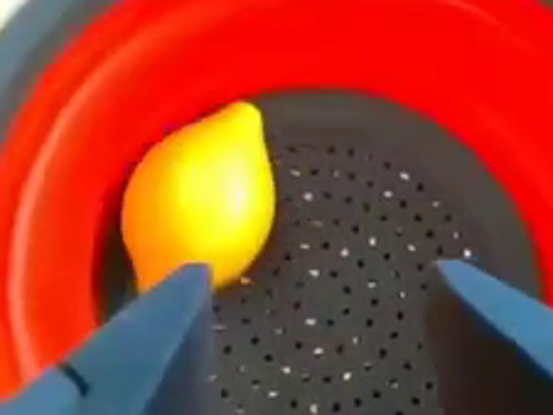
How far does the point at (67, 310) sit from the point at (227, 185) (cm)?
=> 5.5
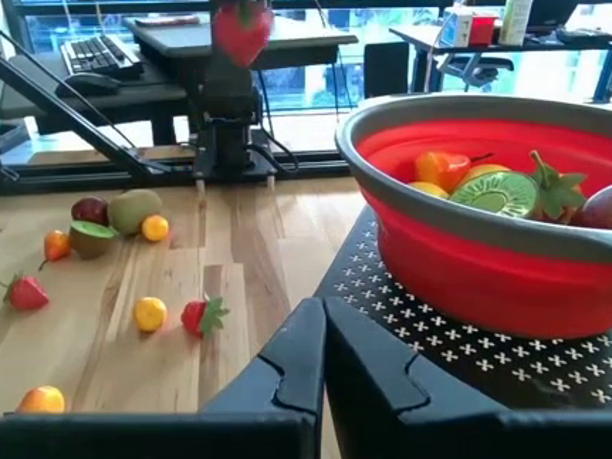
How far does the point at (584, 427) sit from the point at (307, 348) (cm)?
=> 4.7
